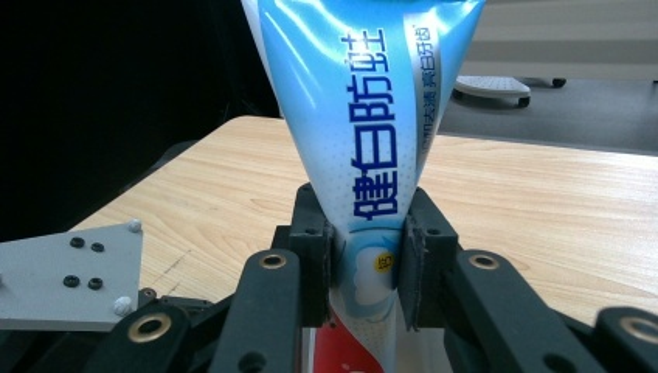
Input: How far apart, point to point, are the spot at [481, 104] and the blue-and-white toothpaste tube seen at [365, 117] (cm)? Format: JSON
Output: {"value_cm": 196.7}
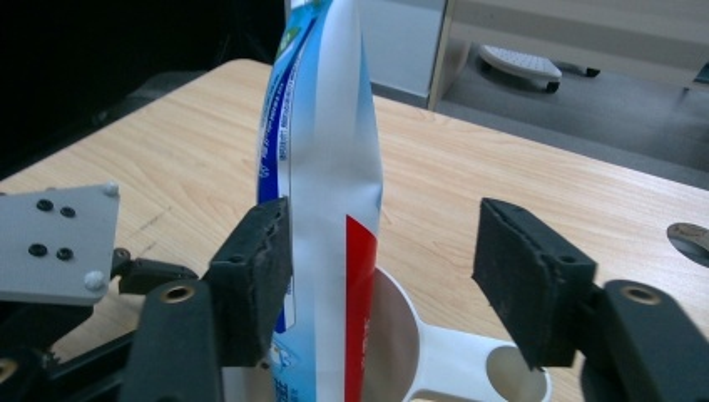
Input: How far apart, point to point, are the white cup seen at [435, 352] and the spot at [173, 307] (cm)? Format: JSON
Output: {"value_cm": 9.0}
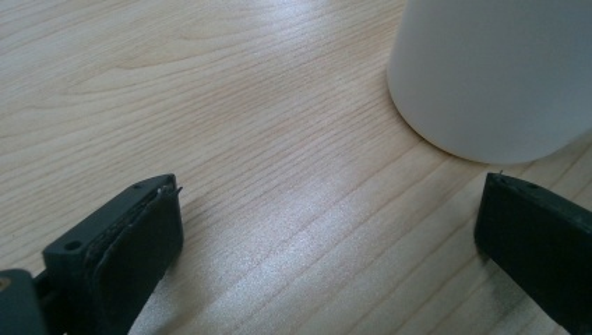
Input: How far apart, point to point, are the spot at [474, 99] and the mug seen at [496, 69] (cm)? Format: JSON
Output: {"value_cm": 1.2}
